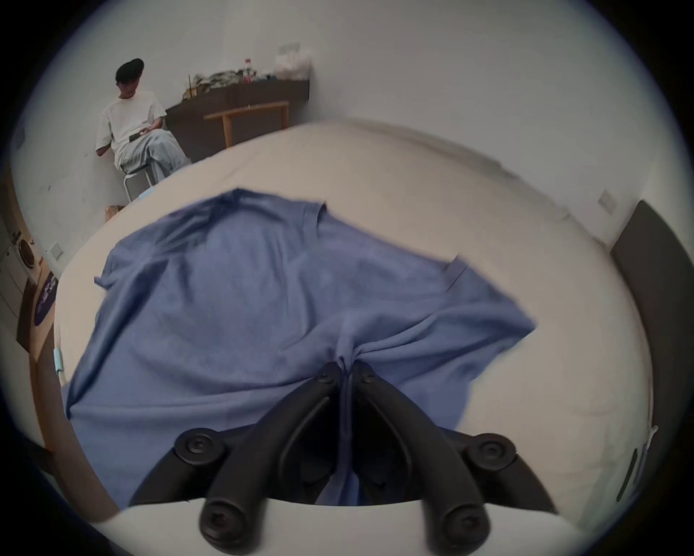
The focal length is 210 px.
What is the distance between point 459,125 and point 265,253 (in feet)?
3.855

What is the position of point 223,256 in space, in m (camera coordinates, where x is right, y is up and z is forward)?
(-0.142, 0.025, 0.209)

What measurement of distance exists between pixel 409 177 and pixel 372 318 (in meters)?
0.373

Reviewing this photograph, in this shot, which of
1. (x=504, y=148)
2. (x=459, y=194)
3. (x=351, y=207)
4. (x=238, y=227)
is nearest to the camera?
(x=238, y=227)

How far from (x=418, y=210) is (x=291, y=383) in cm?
30.8

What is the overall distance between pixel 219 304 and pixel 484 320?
251 mm

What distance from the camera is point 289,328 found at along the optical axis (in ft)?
0.541

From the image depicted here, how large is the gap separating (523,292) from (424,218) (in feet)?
0.636

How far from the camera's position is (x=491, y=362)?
6.36 inches

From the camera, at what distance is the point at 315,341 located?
0.502ft

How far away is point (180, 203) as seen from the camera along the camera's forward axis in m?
0.296

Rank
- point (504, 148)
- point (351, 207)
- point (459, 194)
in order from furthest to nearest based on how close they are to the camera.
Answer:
point (504, 148) > point (459, 194) > point (351, 207)

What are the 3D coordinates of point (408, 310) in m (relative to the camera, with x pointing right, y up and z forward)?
(0.054, -0.028, 0.175)

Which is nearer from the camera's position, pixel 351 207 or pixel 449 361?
pixel 449 361

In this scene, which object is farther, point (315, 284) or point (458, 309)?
point (315, 284)

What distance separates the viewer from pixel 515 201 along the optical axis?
46.8 centimetres

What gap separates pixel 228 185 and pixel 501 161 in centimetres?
124.0

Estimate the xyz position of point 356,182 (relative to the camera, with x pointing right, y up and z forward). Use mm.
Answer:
(18, 181, 360)

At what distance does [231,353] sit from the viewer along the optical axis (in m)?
0.146

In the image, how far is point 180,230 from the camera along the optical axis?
0.717ft

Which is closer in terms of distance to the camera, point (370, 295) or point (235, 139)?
point (370, 295)

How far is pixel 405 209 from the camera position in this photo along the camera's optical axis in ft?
1.031

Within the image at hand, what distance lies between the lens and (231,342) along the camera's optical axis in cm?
15.2
